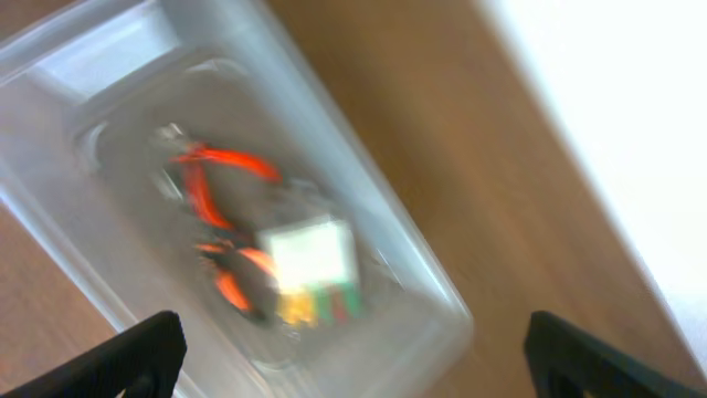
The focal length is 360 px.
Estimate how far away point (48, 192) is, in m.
0.29
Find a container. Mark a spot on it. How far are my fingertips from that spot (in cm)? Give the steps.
Where the fingertips would meet: pixel (349, 329), depth ~ 9.5 cm
Container: pixel (126, 66), depth ~ 27.2 cm
Forward = object depth - fingertip depth = 27.2 - 9.5 = 17.7 cm
Right of the fingertips ~ -17.1 cm
Down from the fingertips ~ -13.5 cm
Distance = sqrt(forward**2 + right**2 + down**2) = sqrt(17.7**2 + (-17.1)**2 + (-13.5)**2) = 28.1 cm
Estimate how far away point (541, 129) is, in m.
0.41
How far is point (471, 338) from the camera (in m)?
0.38
